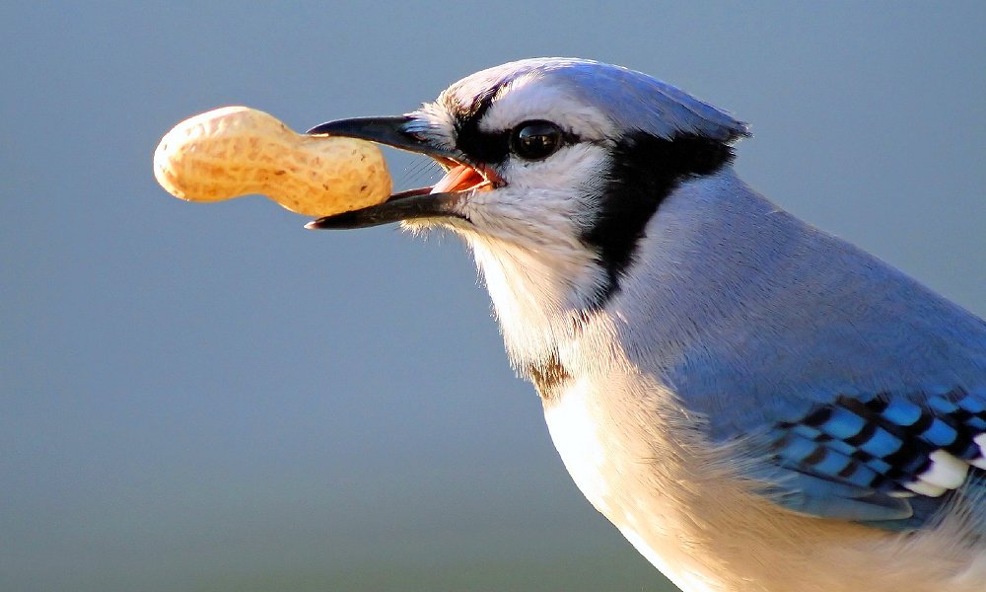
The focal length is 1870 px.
the tan peanut shell longest visible dimension ... 3.9 cm
the tan peanut shell distance from lens ... 31.0 cm
the tan peanut shell span across ... 1.3 cm
